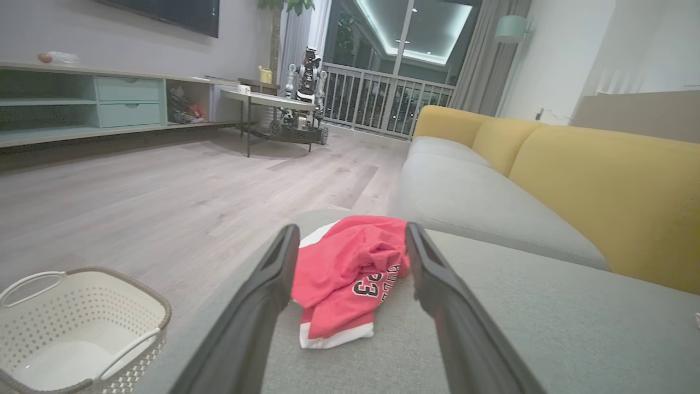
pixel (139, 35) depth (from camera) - 180 cm
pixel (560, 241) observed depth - 71 cm
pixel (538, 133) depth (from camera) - 144 cm
